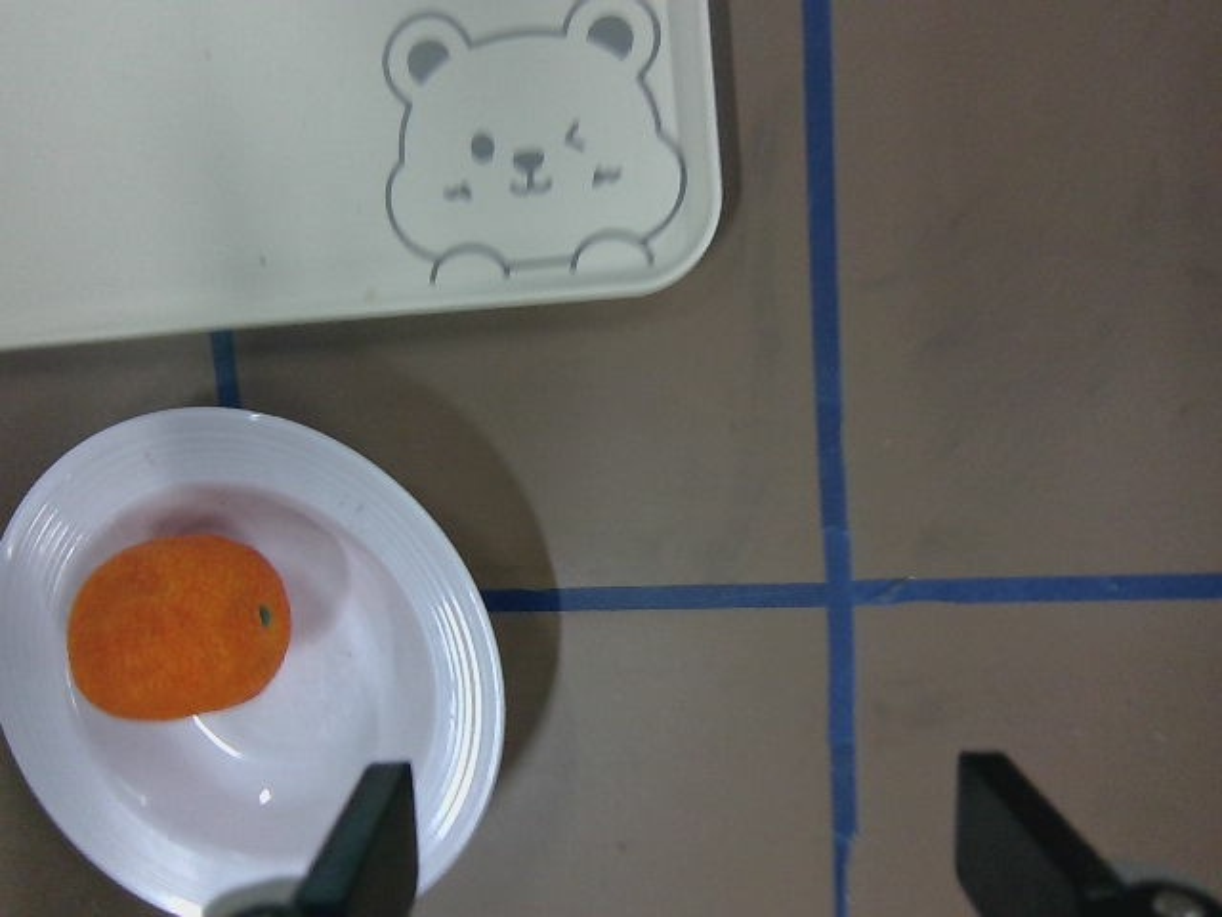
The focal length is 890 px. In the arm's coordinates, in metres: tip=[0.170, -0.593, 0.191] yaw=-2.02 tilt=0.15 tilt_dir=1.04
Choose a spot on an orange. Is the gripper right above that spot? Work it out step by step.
Orange: at (180, 625)
Going straight down, the gripper lands at: (718, 553)
Error right in the picture: about -0.190 m
Error up in the picture: about -0.013 m
Picture right, in the arm's axes = (cos(yaw), sin(yaw)) = (cos(-2.02), sin(-2.02)) = (-0.434, -0.901)
Picture up, in the arm's axes = (-sin(yaw), cos(yaw)) = (0.901, -0.434)
Move = error right * picture right + error up * picture up = -0.190 * (-0.434, -0.901) + (-0.013) * (0.901, -0.434) = (0.071, 0.177) m
Target = tip + move = (0.170, -0.593) + (0.071, 0.177) = (0.241, -0.416) m
Length of the move = sqrt(0.071^2 + 0.177^2) = 0.191 m
Lined up (within 0.02 m)? 0.191 >= 0.02, so no
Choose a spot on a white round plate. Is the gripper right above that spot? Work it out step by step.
White round plate: at (197, 810)
Going straight down, the gripper lands at: (718, 553)
Error right in the picture: about -0.227 m
Error up in the picture: about -0.113 m
Picture right, in the arm's axes = (cos(yaw), sin(yaw)) = (cos(-2.02), sin(-2.02)) = (-0.434, -0.901)
Picture up, in the arm's axes = (-sin(yaw), cos(yaw)) = (0.901, -0.434)
Move = error right * picture right + error up * picture up = -0.227 * (-0.434, -0.901) + (-0.113) * (0.901, -0.434) = (-0.003, 0.254) m
Target = tip + move = (0.170, -0.593) + (-0.003, 0.254) = (0.167, -0.339) m
Length of the move = sqrt((-0.003)^2 + 0.254^2) = 0.254 m
Lined up (within 0.02 m)? 0.254 >= 0.02, so no
